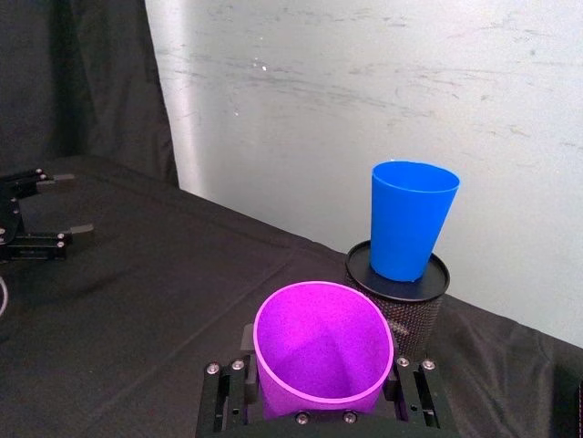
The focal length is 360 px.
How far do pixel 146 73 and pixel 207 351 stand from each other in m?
0.73

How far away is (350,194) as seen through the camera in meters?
0.79

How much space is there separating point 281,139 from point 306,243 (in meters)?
0.40

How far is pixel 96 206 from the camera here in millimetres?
574

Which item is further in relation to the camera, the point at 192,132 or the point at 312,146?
the point at 192,132

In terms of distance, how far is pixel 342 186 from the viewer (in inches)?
31.10

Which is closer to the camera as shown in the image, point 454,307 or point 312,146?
point 454,307

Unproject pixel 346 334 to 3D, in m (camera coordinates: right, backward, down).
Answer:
(0.025, -0.159, 0.051)

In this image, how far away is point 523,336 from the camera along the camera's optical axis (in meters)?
0.36

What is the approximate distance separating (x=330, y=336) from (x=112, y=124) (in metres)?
0.85

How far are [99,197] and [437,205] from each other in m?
0.56

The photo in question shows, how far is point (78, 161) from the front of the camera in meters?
0.74

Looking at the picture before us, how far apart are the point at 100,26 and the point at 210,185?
0.46 meters

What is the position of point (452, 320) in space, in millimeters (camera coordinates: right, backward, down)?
(170, -376, 106)

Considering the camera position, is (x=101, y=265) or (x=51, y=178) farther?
(x=101, y=265)

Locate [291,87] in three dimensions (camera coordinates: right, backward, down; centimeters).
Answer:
(0.1, -76.6, -28.3)

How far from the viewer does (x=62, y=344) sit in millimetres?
334

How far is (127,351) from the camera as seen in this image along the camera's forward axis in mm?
331

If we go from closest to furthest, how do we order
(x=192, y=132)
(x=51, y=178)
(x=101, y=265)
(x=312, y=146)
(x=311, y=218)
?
(x=51, y=178) → (x=101, y=265) → (x=312, y=146) → (x=311, y=218) → (x=192, y=132)

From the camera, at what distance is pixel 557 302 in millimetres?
635

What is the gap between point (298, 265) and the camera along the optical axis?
17.99 inches

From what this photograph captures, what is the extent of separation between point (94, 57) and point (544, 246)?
0.96 meters

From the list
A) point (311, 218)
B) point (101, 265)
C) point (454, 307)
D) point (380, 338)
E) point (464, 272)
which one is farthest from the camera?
point (311, 218)
